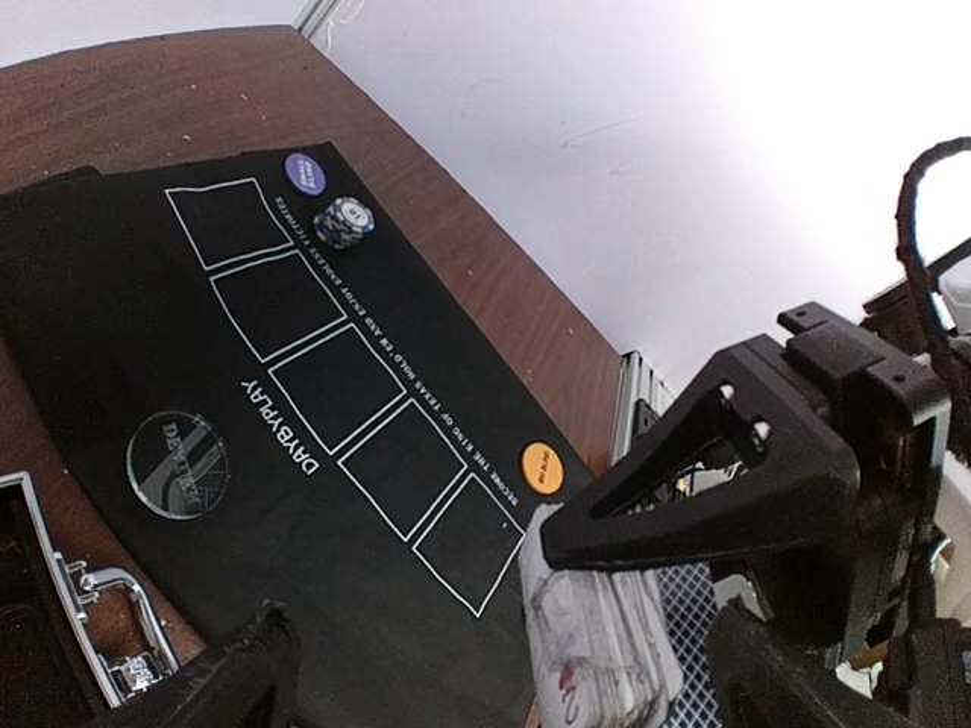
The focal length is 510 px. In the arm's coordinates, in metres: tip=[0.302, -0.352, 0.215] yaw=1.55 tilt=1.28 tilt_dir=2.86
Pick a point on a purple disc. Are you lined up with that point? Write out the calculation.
Purple disc: at (305, 173)
Where the gripper would land if it went straight down: (244, 682)
Error right in the image ≈ -0.089 m, after correcting for the viewing angle (in raw pixels, the point is right of the landing spot)
Error up in the image ≈ 0.401 m
Image right, in the arm's axes = (cos(yaw), sin(yaw)) = (cos(1.55), sin(1.55)) = (0.021, 1.000)
Image up, in the arm's axes = (-sin(yaw), cos(yaw)) = (-1.000, 0.021)
Move = error right * image right + error up * image up = -0.089 * (0.021, 1.000) + 0.401 * (-1.000, 0.021) = (-0.403, -0.081) m
New position = tip + move = (0.302, -0.352) + (-0.403, -0.081) = (-0.101, -0.433) m
Length of the move = sqrt((-0.403)^2 + (-0.081)^2) = 0.411 m
Lined up (within 0.02 m)? 0.411 >= 0.02, so no
